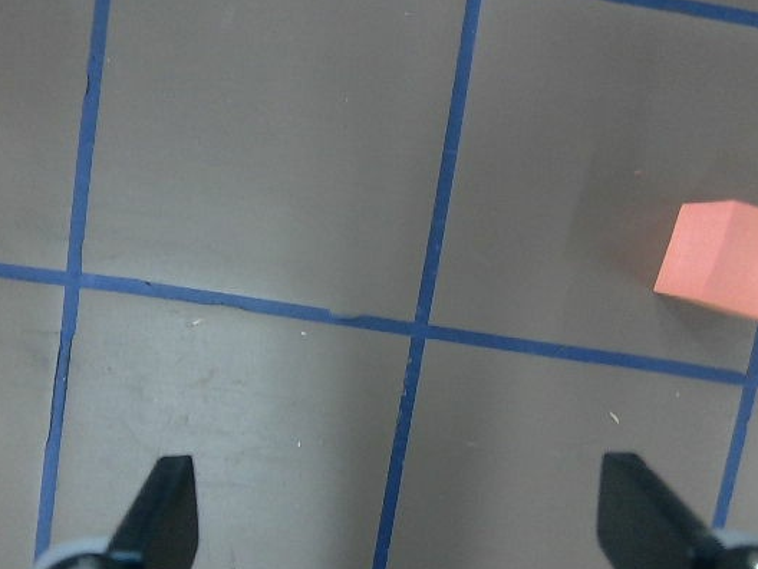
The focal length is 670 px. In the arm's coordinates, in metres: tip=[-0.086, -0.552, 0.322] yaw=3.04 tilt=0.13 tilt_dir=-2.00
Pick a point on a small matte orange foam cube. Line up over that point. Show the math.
Small matte orange foam cube: at (730, 257)
Going straight down, the gripper lands at: (357, 324)
Gap right in the image: about 0.227 m
Gap up in the image: about 0.043 m
Image right, in the arm's axes = (cos(yaw), sin(yaw)) = (cos(3.04), sin(3.04)) = (-0.995, 0.101)
Image up, in the arm's axes = (-sin(yaw), cos(yaw)) = (-0.101, -0.995)
Move = gap right * image right + gap up * image up = 0.227 * (-0.995, 0.101) + 0.043 * (-0.101, -0.995) = (-0.230, -0.020) m
Goal = tip + move = (-0.086, -0.552) + (-0.230, -0.020) = (-0.316, -0.572) m
Length of the move = sqrt((-0.230)^2 + (-0.020)^2) = 0.231 m
Lined up to begin with (within 0.02 m)? 0.231 >= 0.02, so no
